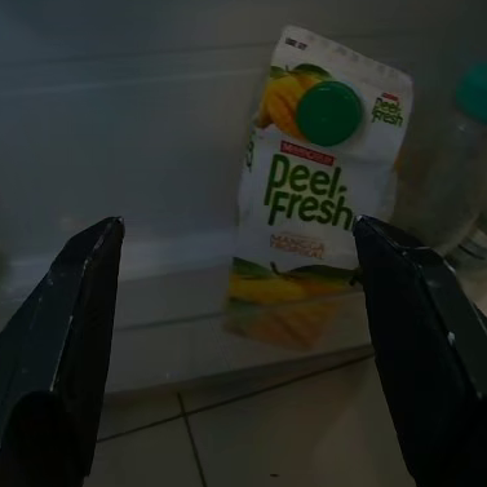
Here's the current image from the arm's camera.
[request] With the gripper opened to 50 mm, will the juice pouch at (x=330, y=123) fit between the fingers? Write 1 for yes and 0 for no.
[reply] 0
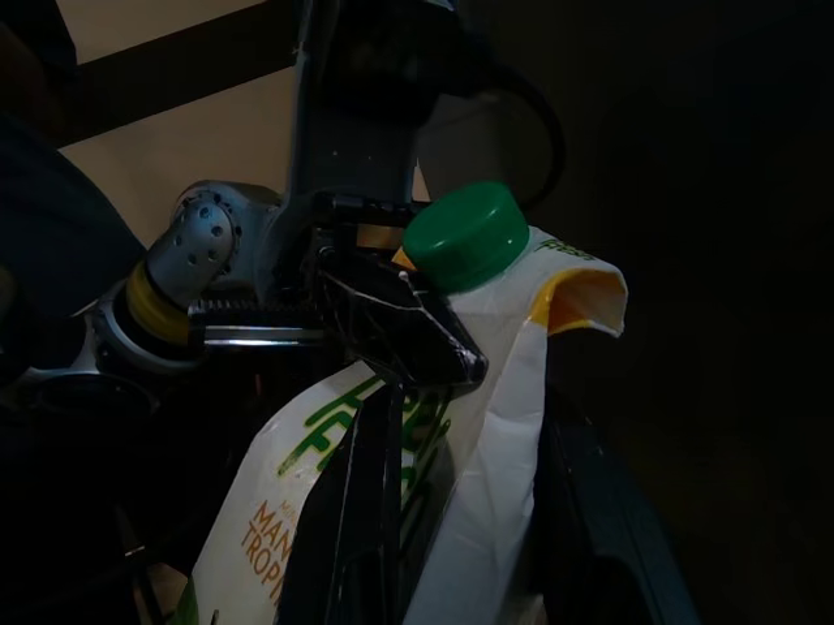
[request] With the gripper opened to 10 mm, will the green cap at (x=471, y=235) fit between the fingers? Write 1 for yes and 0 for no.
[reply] 0
